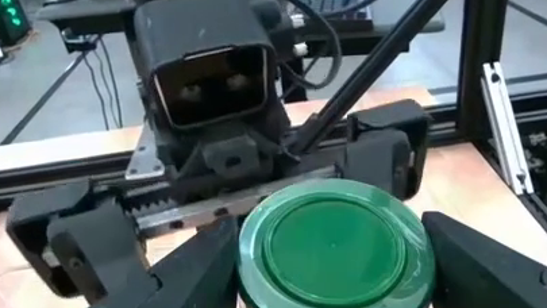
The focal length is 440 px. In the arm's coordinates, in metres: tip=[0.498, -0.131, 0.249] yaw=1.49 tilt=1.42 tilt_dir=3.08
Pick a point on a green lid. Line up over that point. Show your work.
Green lid: pixel (332, 258)
Spot straight below the gripper: (326, 227)
Offset right in the picture ≈ 0.001 m
Offset up in the picture ≈ -0.020 m
Picture right, in the arm's axes = (cos(yaw), sin(yaw)) = (cos(1.49), sin(1.49)) = (0.081, 0.997)
Picture up, in the arm's axes = (-sin(yaw), cos(yaw)) = (-0.997, 0.081)
Move = offset right * picture right + offset up * picture up = 0.001 * (0.081, 0.997) + (-0.020) * (-0.997, 0.081) = (0.020, -0.001) m
New position = tip + move = (0.498, -0.131) + (0.020, -0.001) = (0.518, -0.132) m
Length of the move = sqrt(0.020^2 + (-0.001)^2) = 0.02002 m
Already lined up (within 0.02 m)? 0.02002 >= 0.02, so no
